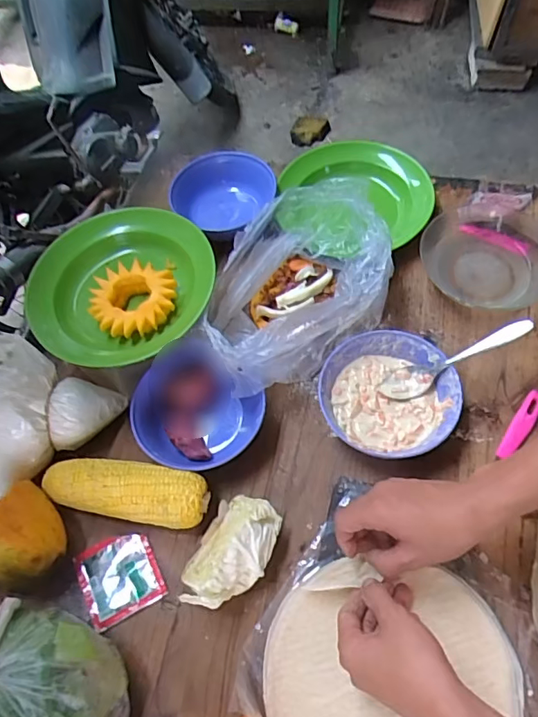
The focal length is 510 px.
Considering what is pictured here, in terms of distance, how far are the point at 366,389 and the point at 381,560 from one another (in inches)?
7.89

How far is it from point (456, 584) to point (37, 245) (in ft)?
5.188

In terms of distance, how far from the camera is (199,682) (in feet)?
1.580

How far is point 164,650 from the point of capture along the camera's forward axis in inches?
19.62

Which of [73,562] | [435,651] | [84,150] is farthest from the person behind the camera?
[84,150]

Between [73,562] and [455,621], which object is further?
[73,562]

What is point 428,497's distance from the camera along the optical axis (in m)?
0.430

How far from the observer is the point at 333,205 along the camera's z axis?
0.686 metres

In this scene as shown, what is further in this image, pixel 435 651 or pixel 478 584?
pixel 478 584

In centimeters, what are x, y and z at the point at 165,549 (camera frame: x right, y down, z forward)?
(-11.2, 20.7, 54.8)

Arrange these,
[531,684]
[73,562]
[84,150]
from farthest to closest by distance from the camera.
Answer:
[84,150] > [73,562] > [531,684]

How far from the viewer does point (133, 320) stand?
1.889 feet

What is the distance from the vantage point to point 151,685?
48.3 centimetres

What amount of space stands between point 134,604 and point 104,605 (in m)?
0.032

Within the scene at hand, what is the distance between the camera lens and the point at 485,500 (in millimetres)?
405

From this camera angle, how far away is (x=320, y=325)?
0.560 metres

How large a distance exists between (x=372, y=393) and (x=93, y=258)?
15.49 inches

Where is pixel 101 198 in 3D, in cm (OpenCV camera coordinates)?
(-65.2, -62.4, 198.5)

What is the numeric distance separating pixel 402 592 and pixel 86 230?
55.9cm

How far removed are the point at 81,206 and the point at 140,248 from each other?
149.2 cm

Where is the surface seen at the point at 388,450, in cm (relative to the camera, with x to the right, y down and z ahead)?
(12.9, 9.9, 55.1)

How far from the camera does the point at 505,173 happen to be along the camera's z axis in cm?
229.3

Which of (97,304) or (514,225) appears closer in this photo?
(97,304)
